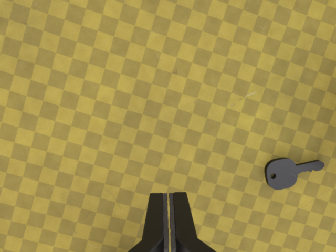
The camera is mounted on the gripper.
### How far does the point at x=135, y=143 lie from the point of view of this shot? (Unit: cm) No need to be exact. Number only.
17

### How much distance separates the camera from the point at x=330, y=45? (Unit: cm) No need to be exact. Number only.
18

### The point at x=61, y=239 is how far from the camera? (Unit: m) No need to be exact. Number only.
0.18

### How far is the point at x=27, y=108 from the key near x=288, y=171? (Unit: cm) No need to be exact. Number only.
18

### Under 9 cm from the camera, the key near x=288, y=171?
Nope

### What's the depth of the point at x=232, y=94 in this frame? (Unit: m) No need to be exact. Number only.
0.17

